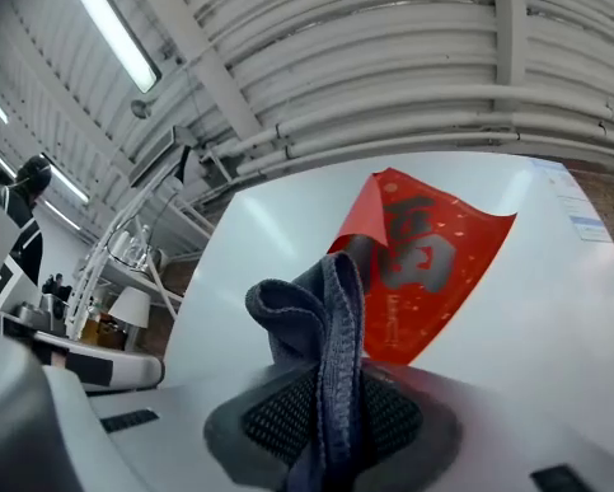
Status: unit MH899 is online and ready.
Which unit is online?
Unit MH899
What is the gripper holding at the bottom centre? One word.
Cloth
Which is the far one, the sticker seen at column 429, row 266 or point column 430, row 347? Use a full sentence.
Of the sticker seen at column 429, row 266 and point column 430, row 347, the more remote from the camera is the sticker seen at column 429, row 266.
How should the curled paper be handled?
Gently, to avoid tearing it.
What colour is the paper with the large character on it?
The paper is red.
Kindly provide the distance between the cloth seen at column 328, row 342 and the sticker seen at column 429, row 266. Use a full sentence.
The distance from the cloth seen at column 328, row 342 to the sticker seen at column 429, row 266 is 3.4 inches.
